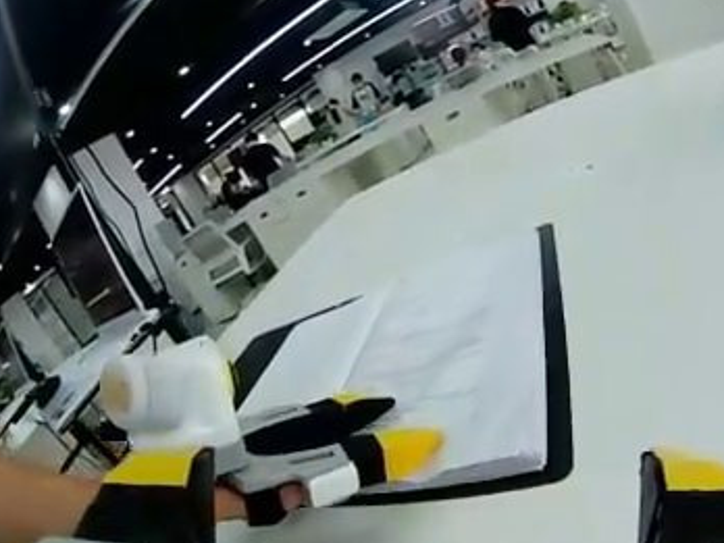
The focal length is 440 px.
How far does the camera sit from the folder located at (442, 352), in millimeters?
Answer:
Looks like 355 mm.
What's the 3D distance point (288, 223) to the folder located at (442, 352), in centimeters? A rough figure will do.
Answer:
That's roughly 264 cm.
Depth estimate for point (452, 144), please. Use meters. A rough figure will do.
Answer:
It's 2.43 m away.
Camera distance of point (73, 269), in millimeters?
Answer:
About 770 mm.
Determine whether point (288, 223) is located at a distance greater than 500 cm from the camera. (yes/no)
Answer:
No
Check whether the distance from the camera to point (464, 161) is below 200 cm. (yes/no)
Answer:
Yes
